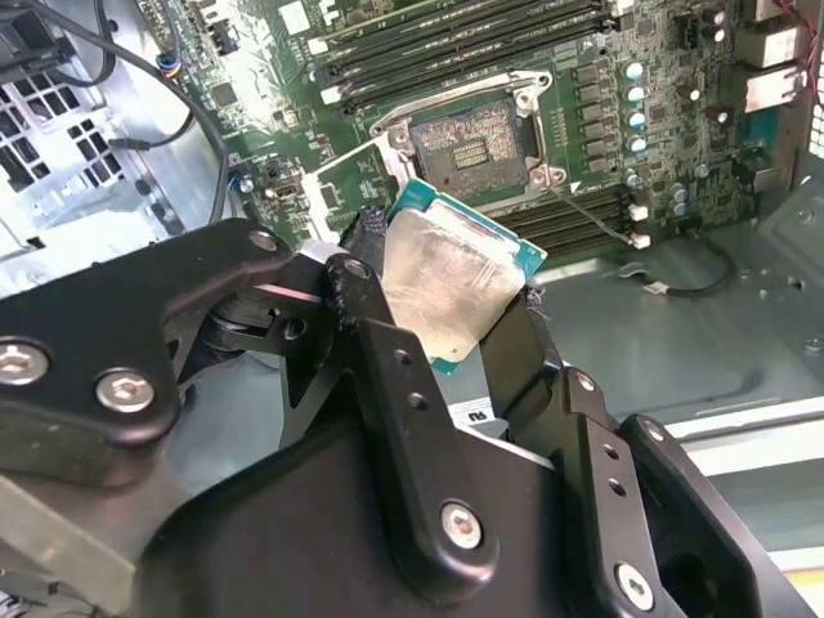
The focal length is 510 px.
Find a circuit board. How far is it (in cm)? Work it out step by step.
Pixel: (516, 103)
Opposite edges: (222, 128), (740, 128)
Apparent size = 740 - 222 = 518 px
True size ≈ 29.3 cm
Depth = focal length * true size / apparent size = 510 * 29.3 / 518 = 28.8 cm
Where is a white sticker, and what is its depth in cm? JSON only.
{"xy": [296, 18], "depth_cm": 25.7}
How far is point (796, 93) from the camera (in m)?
0.24
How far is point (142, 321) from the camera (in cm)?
7.1
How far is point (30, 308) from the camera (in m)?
0.06
